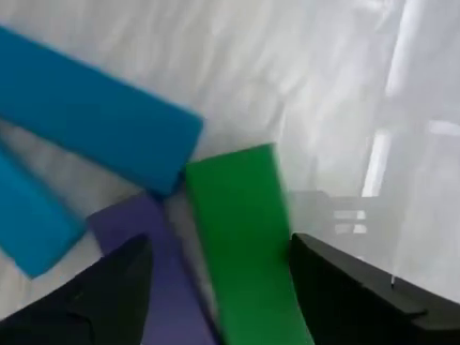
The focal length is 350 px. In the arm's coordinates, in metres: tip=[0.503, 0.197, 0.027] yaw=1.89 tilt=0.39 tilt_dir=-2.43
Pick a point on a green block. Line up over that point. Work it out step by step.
Green block: at (245, 241)
Going straight down, the gripper lands at: (219, 251)
Gap right in the picture ≈ 0.008 m
Gap up in the picture ≈ 0.003 m
Picture right, in the arm's axes = (cos(yaw), sin(yaw)) = (cos(1.89), sin(1.89)) = (-0.314, 0.949)
Picture up, in the arm's axes = (-sin(yaw), cos(yaw)) = (-0.949, -0.314)
Move = gap right × picture right + gap up × picture up = 0.008 × (-0.314, 0.949) + 0.003 × (-0.949, -0.314) = (-0.005, 0.007) m
Target = tip + move = (0.503, 0.197) + (-0.005, 0.007) = (0.498, 0.204) m
Length of the move = √((-0.005)² + 0.007²) = 0.009 m
Lined up before moving (within 0.02 m)? 0.009 < 0.02, so yes
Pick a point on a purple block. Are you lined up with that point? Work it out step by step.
Purple block: at (159, 272)
Going straight down, the gripper lands at: (219, 251)
Gap right in the picture ≈ -0.020 m
Gap up in the picture ≈ -0.008 m
Picture right, in the arm's axes = (cos(yaw), sin(yaw)) = (cos(1.89), sin(1.89)) = (-0.314, 0.949)
Picture up, in the arm's axes = (-sin(yaw), cos(yaw)) = (-0.949, -0.314)
Move = gap right × picture right + gap up × picture up = -0.020 × (-0.314, 0.949) + (-0.008) × (-0.949, -0.314) = (0.014, -0.016) m
Target = tip + move = (0.503, 0.197) + (0.014, -0.016) = (0.517, 0.181) m
Length of the move = √(0.014² + (-0.016)²) = 0.021 m
Lined up (within 0.02 m)? 0.021 ≥ 0.02, so no
